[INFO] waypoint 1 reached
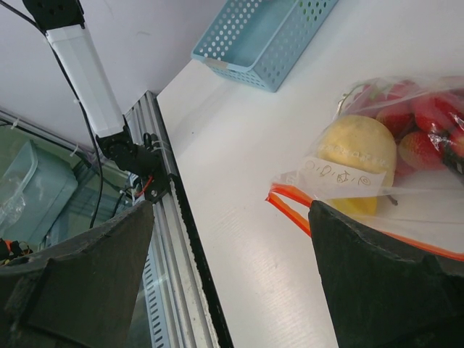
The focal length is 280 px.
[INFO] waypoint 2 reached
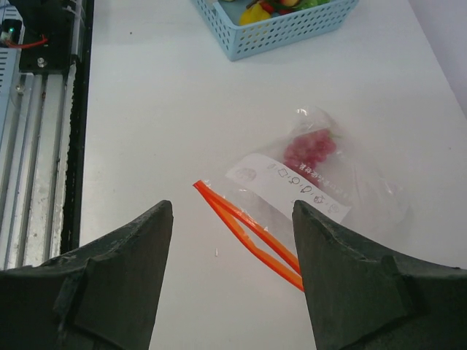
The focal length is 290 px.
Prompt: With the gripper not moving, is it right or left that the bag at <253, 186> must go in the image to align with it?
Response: left

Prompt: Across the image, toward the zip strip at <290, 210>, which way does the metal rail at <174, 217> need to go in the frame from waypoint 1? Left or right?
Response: right

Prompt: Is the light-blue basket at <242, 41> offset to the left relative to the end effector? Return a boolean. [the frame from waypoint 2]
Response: false

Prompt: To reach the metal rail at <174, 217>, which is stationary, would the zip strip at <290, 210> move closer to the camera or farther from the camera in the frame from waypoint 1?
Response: farther

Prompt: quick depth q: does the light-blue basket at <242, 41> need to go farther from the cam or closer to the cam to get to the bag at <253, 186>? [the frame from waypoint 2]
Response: closer

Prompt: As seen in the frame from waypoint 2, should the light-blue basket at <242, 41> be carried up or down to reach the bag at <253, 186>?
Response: down

